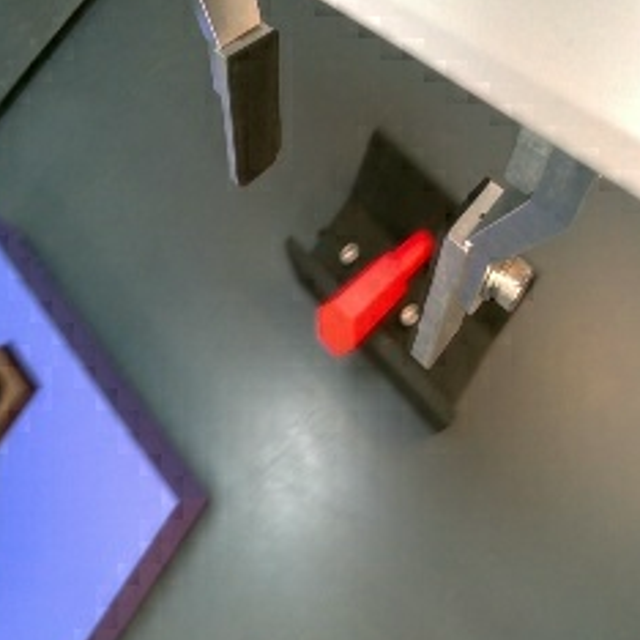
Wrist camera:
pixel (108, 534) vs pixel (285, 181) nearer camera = pixel (108, 534)
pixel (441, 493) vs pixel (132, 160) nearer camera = pixel (441, 493)
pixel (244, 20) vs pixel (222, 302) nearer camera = pixel (244, 20)
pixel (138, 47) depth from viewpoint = 35.4 centimetres
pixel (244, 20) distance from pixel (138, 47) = 26.5 centimetres
